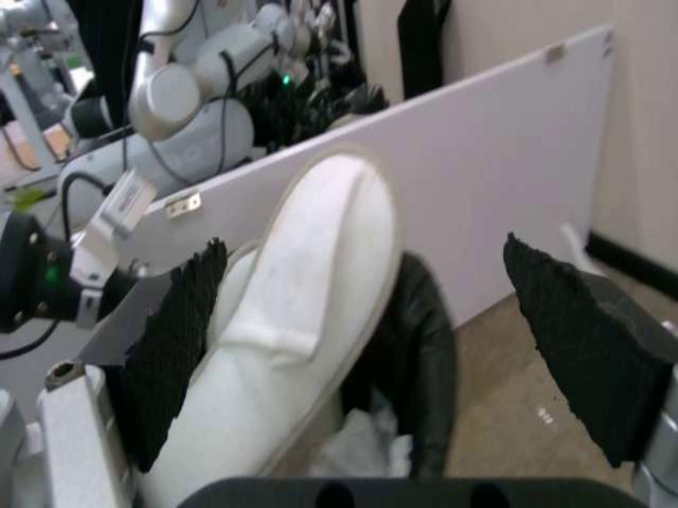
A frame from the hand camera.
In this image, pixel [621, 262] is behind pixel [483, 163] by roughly 14.8 cm.
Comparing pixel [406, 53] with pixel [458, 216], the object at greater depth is pixel [406, 53].
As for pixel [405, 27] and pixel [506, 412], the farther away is pixel [405, 27].
